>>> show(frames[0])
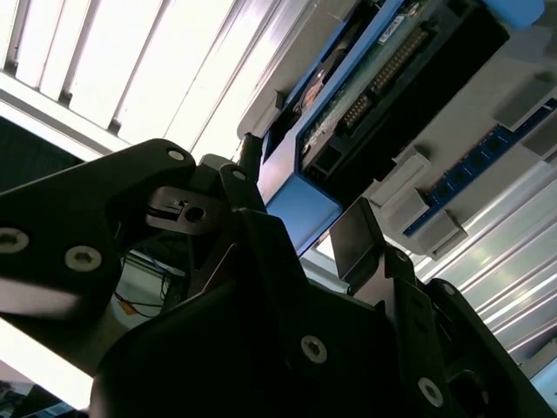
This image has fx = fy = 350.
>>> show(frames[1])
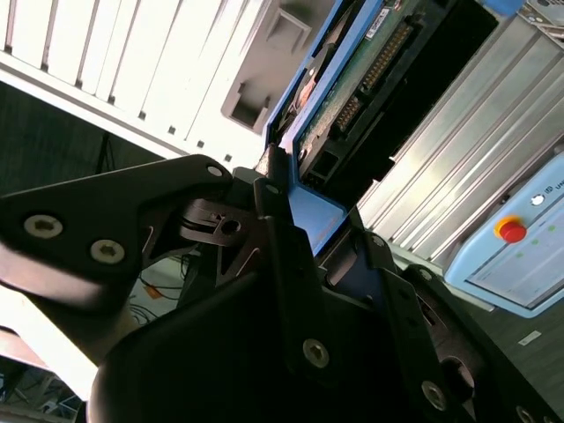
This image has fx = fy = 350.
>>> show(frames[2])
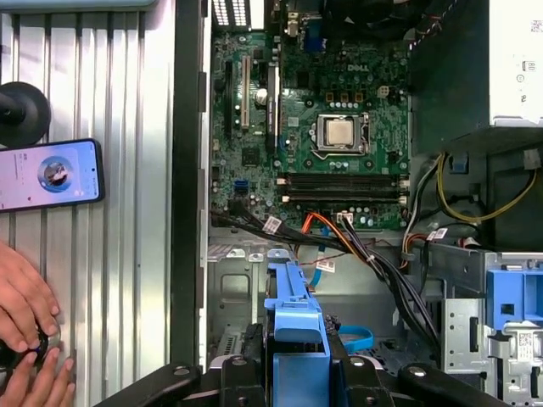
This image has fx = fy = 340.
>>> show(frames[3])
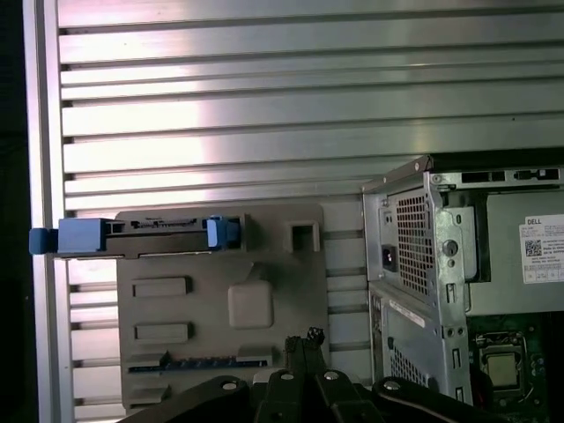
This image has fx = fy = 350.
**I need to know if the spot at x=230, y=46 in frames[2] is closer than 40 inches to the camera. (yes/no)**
Yes

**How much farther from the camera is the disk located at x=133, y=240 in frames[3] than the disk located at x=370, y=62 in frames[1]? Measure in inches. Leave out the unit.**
3.8

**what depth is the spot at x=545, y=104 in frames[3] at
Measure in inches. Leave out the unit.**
15.1

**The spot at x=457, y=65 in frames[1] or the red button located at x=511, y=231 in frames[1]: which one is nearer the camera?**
spot at x=457, y=65 in frames[1]

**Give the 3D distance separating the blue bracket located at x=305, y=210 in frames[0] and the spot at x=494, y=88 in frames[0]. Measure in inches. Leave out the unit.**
7.9

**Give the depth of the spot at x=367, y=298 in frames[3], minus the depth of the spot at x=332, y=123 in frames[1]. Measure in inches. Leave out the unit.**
9.5

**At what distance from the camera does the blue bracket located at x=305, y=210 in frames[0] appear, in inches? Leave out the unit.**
4.8

